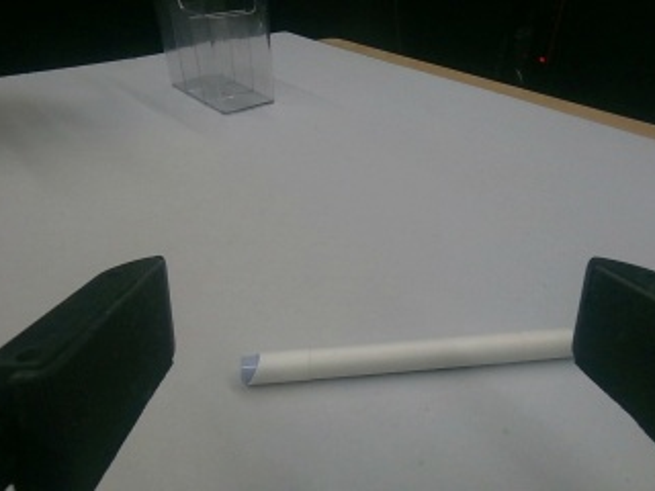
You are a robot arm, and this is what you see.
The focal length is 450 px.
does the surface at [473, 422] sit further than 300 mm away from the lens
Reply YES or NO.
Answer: NO.
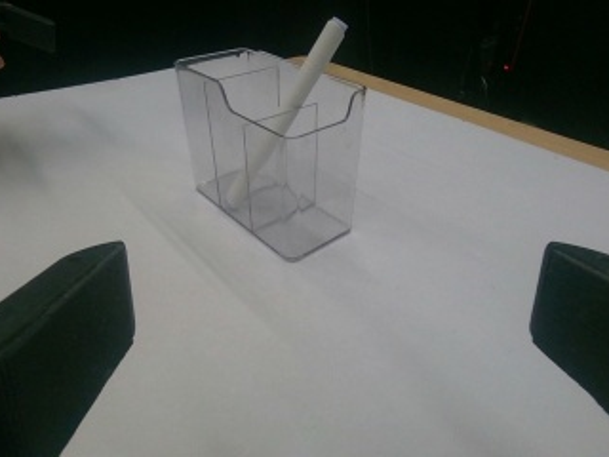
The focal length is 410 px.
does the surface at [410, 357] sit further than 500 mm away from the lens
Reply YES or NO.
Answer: NO.
